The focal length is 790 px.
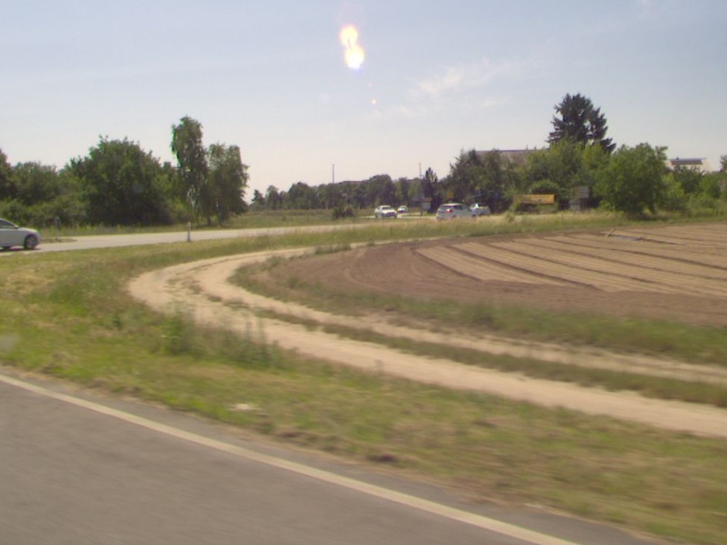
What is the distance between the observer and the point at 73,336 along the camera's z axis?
11.6 m

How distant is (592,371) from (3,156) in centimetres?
8273

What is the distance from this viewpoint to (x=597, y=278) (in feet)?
62.8

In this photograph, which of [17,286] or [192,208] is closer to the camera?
[17,286]

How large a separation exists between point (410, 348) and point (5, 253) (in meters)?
25.0

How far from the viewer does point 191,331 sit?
986 cm

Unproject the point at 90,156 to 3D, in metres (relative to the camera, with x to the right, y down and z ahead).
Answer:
(-26.34, -10.90, 76.91)

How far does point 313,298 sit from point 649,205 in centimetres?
5965

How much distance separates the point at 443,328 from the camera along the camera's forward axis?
1246 centimetres

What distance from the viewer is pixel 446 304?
14.1m

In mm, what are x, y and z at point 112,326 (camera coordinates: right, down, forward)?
(-4259, 864, 13689)

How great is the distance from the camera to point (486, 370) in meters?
9.38

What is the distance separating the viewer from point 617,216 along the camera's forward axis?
2588 inches

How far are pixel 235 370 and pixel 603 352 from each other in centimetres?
482

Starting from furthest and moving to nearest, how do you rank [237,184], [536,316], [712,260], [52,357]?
[237,184] > [712,260] > [536,316] > [52,357]

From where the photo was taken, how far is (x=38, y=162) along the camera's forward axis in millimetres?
79551

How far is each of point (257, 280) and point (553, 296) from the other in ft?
28.1

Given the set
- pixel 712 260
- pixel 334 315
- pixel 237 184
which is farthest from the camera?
pixel 237 184

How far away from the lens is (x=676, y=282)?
18048mm

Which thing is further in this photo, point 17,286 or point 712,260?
point 712,260

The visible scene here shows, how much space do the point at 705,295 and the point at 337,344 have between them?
7.91 m

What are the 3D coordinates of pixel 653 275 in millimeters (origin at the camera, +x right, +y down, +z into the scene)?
(7674, 77, 20424)

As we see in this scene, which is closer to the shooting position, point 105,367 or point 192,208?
point 105,367
